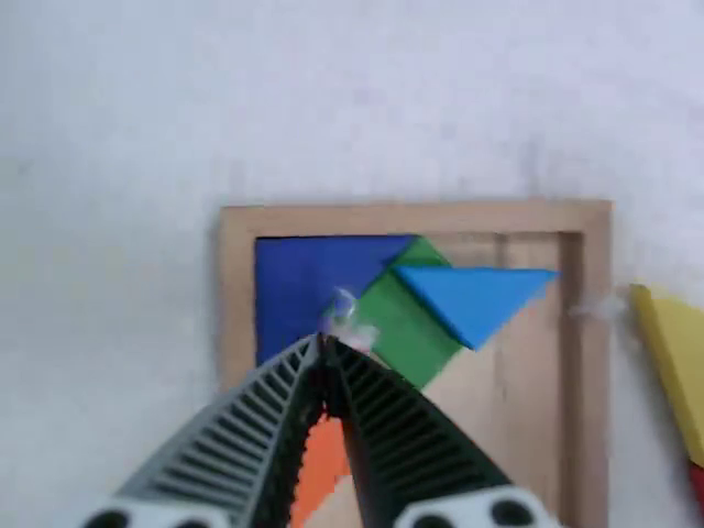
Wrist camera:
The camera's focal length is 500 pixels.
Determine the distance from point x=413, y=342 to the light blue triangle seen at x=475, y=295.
2.4 centimetres.
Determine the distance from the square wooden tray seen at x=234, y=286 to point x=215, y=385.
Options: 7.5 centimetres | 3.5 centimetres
3.5 centimetres
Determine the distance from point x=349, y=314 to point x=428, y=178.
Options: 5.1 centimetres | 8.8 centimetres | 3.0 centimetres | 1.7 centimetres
5.1 centimetres
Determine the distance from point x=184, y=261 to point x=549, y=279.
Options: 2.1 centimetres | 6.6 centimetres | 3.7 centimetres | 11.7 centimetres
11.7 centimetres
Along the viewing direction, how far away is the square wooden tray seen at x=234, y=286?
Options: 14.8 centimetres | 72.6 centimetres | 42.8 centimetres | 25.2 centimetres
14.8 centimetres
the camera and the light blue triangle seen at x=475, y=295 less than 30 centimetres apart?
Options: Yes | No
Yes
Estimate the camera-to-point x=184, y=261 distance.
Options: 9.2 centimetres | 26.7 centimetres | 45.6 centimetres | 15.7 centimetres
15.7 centimetres
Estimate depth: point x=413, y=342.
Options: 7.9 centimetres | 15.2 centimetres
15.2 centimetres
